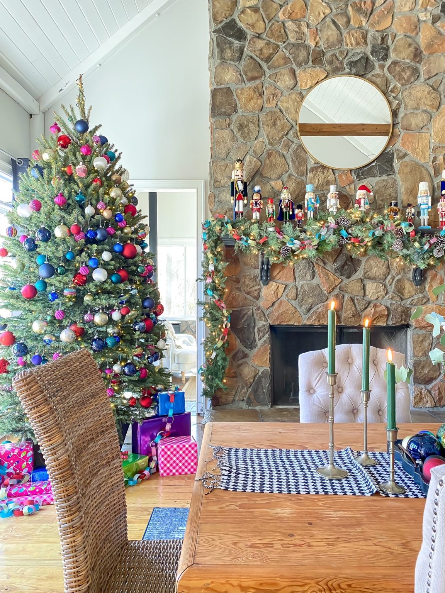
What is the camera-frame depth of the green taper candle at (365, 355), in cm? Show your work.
Edges: (366, 318), (365, 391)
True size across the line of sight ≈ 18.0 cm
Apparent size = sqrt((366 - 365)^2 + (391 - 318)^2) = 73 px
Focal length ≈ 430 px
Distance = focal length * true size / apparent size = 430 * 18.0 / 73 = 106.0 cm
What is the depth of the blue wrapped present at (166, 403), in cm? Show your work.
Edges: (156, 403), (185, 403)
True size across the line of sight ≈ 19.8 cm
Apparent size = 185 - 156 = 29 px
Distance = focal length * true size / apparent size = 430 * 19.8 / 29 = 293.6 cm
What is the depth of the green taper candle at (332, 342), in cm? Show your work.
Edges: (331, 301), (331, 374)
True size across the line of sight ≈ 17.3 cm
Apparent size = 374 - 301 = 73 px
Distance = focal length * true size / apparent size = 430 * 17.3 / 73 = 101.9 cm
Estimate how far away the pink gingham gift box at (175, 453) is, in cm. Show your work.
Edges: (177, 436), (177, 475)
True size across the line of sight ≈ 24.1 cm
Apparent size = 475 - 436 = 39 px
Distance = focal length * true size / apparent size = 430 * 24.1 / 39 = 265.7 cm
